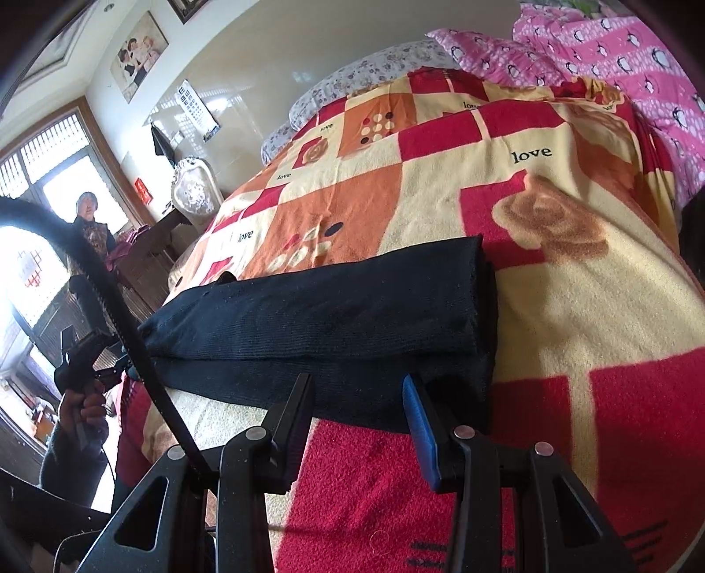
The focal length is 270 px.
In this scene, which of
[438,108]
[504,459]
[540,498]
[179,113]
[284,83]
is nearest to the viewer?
[540,498]

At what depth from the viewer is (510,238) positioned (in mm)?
170

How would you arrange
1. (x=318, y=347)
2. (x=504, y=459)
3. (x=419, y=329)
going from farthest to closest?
(x=318, y=347) → (x=419, y=329) → (x=504, y=459)

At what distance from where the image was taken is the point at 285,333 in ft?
0.564

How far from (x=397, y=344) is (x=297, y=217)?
1.177 feet

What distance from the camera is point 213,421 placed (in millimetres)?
182

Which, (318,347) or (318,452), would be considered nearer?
(318,452)

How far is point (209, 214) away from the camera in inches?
63.36

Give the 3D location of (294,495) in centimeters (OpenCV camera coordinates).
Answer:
(-3.0, 9.6, 11.7)

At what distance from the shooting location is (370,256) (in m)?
0.247

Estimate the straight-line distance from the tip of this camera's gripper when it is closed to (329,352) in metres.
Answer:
0.029

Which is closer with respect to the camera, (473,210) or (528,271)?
(528,271)

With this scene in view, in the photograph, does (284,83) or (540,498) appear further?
(284,83)

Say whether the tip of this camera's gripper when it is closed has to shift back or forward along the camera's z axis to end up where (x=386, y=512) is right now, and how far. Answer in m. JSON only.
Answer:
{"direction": "back", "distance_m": 0.035}

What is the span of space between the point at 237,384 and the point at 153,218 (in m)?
2.810

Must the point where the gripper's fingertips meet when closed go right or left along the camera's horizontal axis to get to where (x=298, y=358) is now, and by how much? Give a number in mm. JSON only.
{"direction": "left", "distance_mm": 35}

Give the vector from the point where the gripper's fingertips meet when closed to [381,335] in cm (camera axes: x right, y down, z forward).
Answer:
(1.3, -2.4, 0.7)

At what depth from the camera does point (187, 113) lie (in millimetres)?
1248

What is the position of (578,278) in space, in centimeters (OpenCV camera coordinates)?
(12.9, -1.9, 11.5)

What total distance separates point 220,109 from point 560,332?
6.451 feet

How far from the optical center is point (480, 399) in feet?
0.339

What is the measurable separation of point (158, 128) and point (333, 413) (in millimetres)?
2433

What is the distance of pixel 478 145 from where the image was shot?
281 mm

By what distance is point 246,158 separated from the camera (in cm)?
147.6

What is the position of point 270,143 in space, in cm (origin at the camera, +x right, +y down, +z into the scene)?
(-39.7, -81.0, 108.9)

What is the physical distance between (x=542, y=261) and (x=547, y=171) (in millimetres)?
146

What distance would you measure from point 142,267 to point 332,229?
1.823 m
